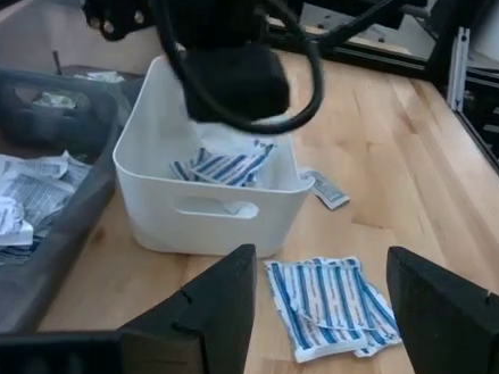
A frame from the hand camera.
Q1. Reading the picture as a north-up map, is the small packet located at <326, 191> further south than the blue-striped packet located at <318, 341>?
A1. no

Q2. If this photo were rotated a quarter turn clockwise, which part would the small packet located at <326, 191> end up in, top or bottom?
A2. bottom

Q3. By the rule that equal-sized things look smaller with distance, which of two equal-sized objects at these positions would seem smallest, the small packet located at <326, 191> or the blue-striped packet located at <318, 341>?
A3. the small packet

